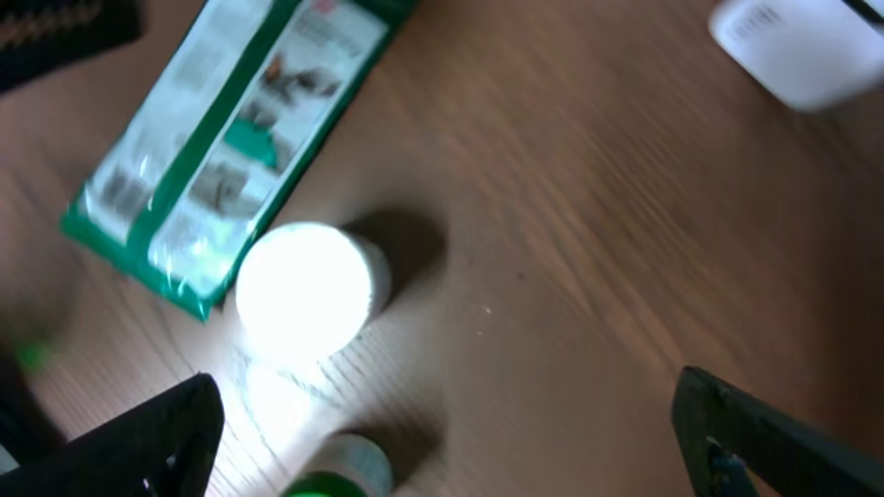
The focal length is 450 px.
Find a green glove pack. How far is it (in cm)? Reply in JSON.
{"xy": [183, 195], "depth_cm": 32.9}
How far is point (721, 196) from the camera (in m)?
0.319
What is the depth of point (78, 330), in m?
0.358
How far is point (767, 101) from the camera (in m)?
0.316
